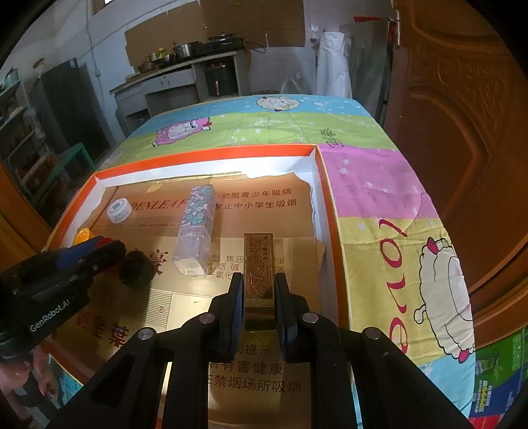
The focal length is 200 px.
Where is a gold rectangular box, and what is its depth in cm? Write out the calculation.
Position in the image: (259, 267)
Endpoints: (244, 282), (274, 282)
Apparent span = 274 − 244 = 30 px
Actual span ≈ 1.7 cm
Distance = focal length × actual span ÷ apparent span = 200 × 1.7 ÷ 30 = 11.3 cm
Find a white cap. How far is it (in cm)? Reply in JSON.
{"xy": [119, 209], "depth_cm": 18.3}
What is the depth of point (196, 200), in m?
0.160
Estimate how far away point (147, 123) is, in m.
0.417
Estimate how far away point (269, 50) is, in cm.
129.0
